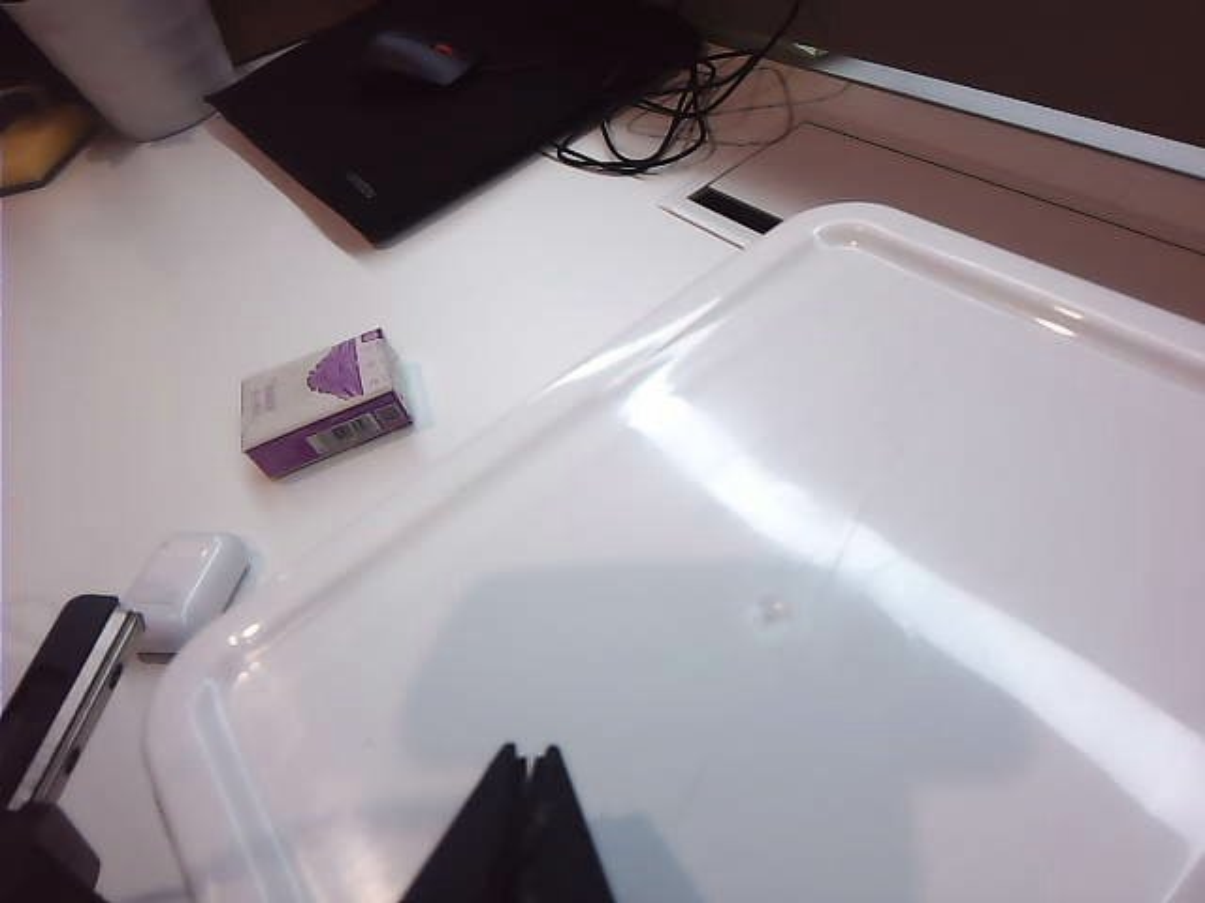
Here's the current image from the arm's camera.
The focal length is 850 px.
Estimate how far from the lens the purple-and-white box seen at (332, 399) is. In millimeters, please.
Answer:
Approx. 404 millimeters
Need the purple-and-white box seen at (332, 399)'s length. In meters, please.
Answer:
Approx. 0.077 meters
